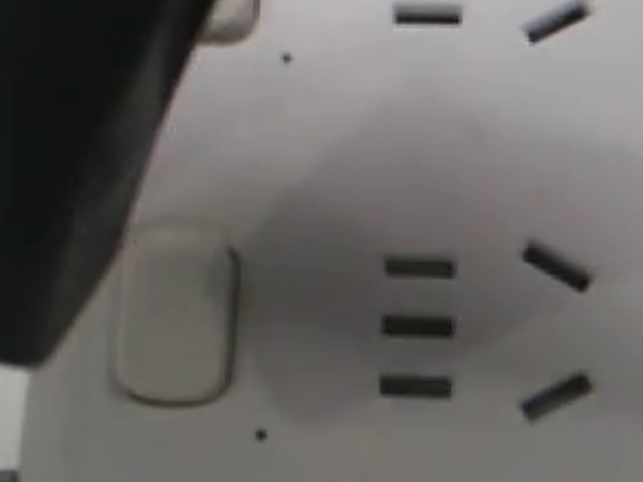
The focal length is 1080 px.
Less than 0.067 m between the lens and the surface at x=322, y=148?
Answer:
nope
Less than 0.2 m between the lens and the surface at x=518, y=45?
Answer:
yep
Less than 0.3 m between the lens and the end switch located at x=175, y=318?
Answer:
yep
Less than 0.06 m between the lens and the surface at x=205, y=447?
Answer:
nope
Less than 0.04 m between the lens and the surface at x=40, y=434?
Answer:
nope
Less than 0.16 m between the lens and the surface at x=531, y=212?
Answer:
yep
